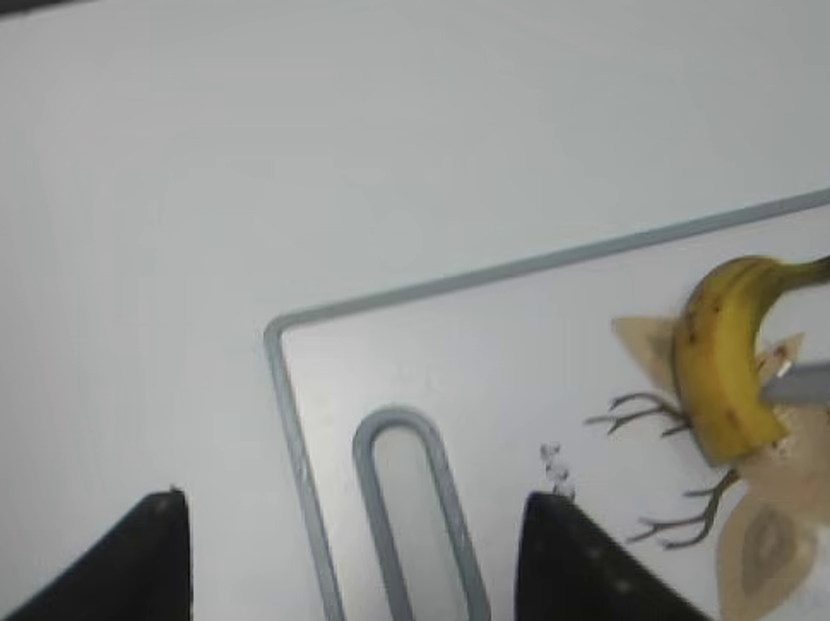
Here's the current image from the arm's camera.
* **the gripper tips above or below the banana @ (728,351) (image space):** below
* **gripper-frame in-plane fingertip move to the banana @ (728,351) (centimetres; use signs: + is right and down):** 15.8, 5.7
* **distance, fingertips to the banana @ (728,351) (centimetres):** 28.0
